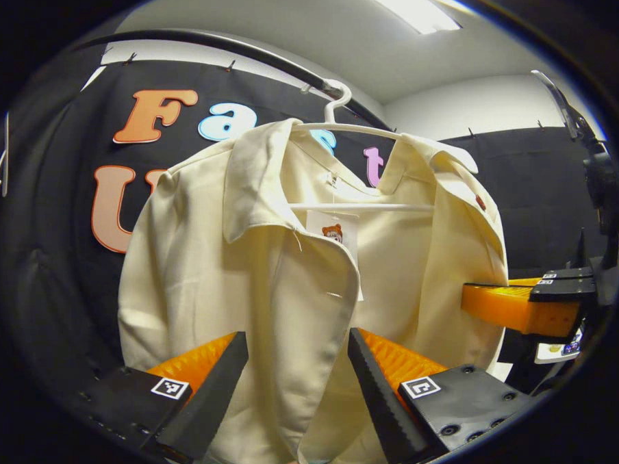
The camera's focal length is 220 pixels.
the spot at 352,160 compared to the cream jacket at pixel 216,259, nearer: The cream jacket at pixel 216,259.
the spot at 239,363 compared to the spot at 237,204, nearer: The spot at 239,363.
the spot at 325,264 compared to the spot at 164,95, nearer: The spot at 325,264.
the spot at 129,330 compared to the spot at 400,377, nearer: The spot at 400,377.
